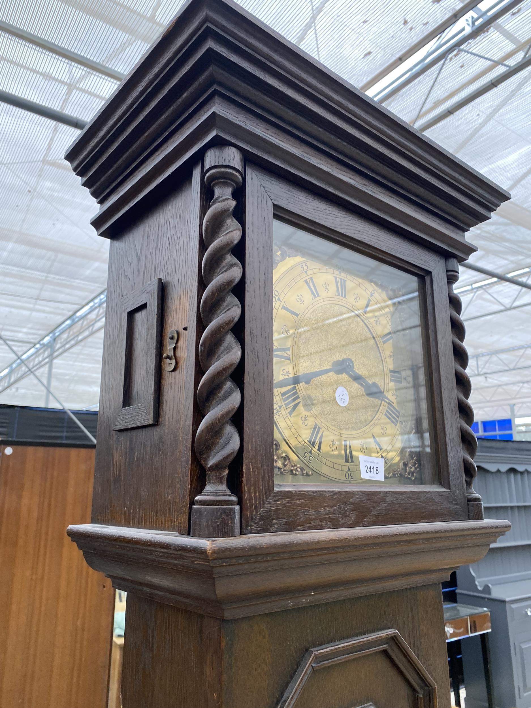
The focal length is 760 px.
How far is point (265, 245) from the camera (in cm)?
75.3
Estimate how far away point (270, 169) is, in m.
0.778
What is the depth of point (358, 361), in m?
0.863
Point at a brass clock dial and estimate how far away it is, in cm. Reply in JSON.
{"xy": [339, 377], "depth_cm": 83.0}
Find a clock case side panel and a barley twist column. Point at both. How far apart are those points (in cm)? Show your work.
Clock case side panel: pixel (166, 445), depth ≈ 74.0 cm
Barley twist column: pixel (219, 347), depth ≈ 69.0 cm
Gap across the image ≈ 10.9 cm
Depth gap = 74.0 - 69.0 = 5.0 cm
Total distance = sqrt(gap across the image^2 + depth gap^2) = sqrt(10.9^2 + 5.0^2) = 12.0 cm
